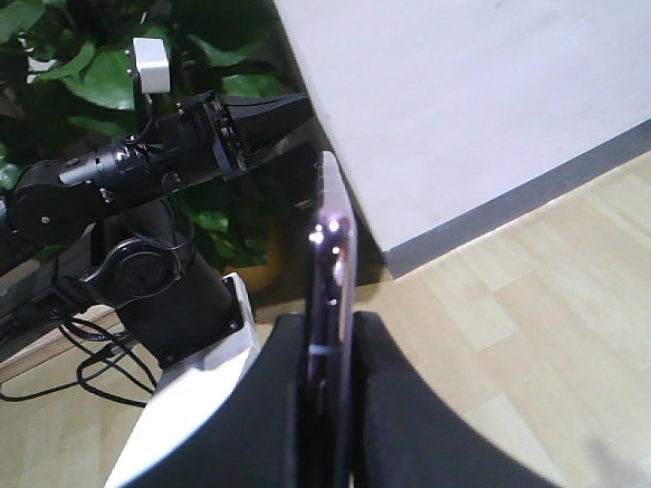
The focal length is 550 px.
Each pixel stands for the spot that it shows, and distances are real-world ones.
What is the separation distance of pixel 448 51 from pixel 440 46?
0.025 metres

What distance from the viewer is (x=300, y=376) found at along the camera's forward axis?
88mm

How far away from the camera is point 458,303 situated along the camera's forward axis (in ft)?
4.719

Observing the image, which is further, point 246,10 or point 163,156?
point 246,10

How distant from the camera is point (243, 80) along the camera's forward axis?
1203 mm

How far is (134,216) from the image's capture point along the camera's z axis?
436 mm

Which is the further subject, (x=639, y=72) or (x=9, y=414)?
(x=9, y=414)

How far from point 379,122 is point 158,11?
1.753ft

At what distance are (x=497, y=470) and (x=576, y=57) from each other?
1461mm

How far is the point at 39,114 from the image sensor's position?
1109mm

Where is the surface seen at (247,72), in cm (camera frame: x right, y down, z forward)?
(-17.6, -38.8, 122.7)

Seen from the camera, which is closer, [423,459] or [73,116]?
[423,459]

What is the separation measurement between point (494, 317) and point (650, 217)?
0.490m

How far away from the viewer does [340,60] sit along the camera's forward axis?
1.142m

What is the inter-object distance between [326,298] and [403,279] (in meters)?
1.479

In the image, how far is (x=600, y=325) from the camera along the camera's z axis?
126.2 cm

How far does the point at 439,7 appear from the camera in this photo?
1.137m

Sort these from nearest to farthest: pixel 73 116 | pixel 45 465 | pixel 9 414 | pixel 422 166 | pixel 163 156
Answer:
pixel 163 156, pixel 73 116, pixel 422 166, pixel 45 465, pixel 9 414

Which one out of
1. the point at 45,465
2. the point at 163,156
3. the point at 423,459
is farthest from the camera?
the point at 45,465

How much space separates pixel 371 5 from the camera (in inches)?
42.95

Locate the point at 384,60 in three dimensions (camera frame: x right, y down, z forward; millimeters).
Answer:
(128, -395, 1171)

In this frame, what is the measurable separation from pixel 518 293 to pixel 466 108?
48.0 centimetres

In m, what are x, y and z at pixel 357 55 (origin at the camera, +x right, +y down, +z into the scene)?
(0.069, -0.398, 1.147)
